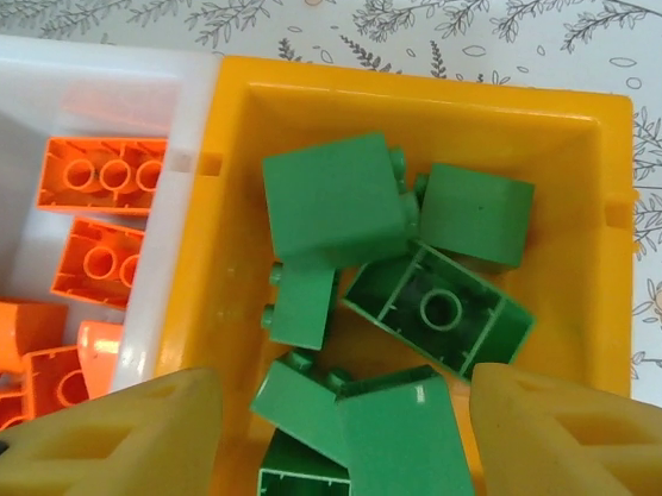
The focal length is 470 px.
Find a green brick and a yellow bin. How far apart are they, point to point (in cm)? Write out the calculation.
Green brick: at (397, 418), depth ≈ 12.6 cm
Yellow bin: at (563, 142), depth ≈ 14.1 cm
Offset across the image ≈ 9.4 cm
Depth offset = 14.1 - 12.6 = 1.5 cm
Total distance = √(offset across the image² + depth offset²) = √(9.4² + 1.5²) = 9.5 cm
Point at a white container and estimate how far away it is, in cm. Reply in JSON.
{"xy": [25, 90], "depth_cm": 16.4}
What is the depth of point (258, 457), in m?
0.174
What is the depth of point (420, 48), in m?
0.221
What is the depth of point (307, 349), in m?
0.176
